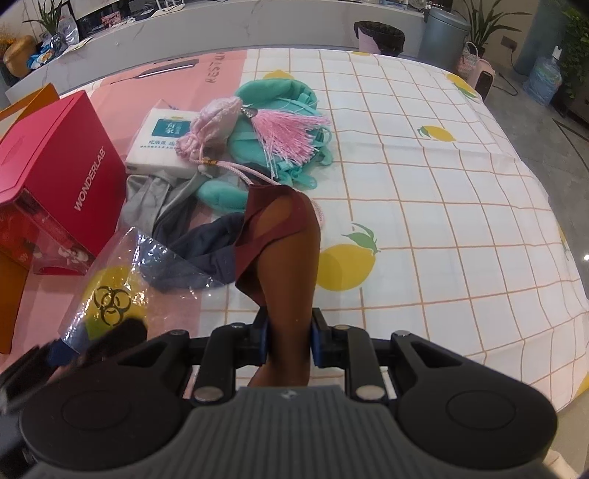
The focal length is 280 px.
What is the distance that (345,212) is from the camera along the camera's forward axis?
0.23 meters

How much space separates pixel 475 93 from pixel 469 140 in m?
0.21

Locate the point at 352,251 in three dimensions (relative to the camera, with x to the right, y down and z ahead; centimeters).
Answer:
(5.0, 0.3, 21.7)

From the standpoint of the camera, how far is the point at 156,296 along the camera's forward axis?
187 millimetres

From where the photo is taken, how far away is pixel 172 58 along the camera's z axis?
4.119 feet

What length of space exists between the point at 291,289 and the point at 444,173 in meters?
0.24

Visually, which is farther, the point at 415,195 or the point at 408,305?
the point at 415,195

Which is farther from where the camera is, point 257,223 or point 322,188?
point 322,188

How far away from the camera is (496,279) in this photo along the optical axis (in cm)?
20.2

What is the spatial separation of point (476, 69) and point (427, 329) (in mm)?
1487

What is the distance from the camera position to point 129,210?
200 millimetres

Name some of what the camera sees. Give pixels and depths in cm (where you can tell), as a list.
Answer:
- clear plastic bag [110, 295]
- dark blue cloth [206, 251]: 20.5 cm
- brown-and-maroon cloth [287, 258]: 12.2 cm
- white tissue pack [162, 144]: 22.7 cm
- teal plush toy [280, 100]: 26.5 cm
- pink pouch [217, 118]: 20.7 cm

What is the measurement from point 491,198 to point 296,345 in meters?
0.27

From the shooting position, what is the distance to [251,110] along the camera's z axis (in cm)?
24.9

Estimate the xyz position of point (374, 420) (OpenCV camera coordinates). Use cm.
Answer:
(1.9, 3.8, 5.1)

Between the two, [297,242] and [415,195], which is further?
[415,195]

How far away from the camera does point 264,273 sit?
127 millimetres

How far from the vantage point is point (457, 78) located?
389 millimetres
